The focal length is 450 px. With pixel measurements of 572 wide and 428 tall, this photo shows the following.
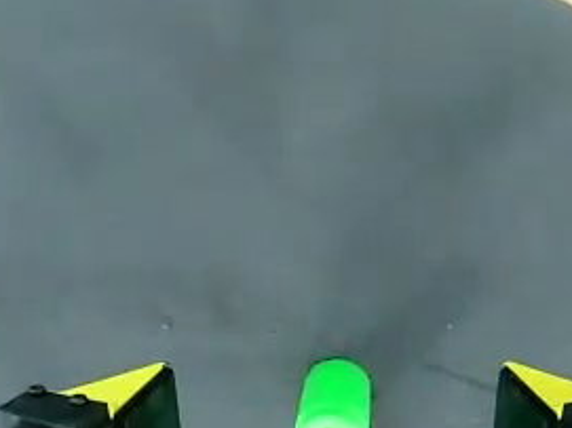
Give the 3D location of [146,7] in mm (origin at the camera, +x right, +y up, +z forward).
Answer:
(-72, 102, 198)

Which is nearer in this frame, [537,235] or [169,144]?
[537,235]

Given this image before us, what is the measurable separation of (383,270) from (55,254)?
156mm

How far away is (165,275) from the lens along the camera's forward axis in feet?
0.628

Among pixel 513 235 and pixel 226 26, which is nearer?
pixel 513 235

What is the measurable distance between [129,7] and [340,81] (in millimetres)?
116

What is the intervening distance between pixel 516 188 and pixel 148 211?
0.160 m

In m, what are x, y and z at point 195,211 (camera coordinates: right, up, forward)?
(-0.039, 0.001, 0.190)

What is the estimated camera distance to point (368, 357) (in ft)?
0.583

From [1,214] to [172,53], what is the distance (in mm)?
126

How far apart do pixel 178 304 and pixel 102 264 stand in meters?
0.042

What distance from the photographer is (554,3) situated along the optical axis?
0.557 feet

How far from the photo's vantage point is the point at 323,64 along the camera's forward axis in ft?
0.605

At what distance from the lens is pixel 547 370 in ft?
0.543

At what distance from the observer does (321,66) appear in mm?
185

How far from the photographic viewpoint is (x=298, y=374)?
182 millimetres

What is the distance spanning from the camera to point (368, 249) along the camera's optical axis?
17.9cm

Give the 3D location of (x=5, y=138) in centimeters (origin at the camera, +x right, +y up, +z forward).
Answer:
(-15.6, 4.1, 20.9)

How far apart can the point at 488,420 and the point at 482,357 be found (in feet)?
0.104

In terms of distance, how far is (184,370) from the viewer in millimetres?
189
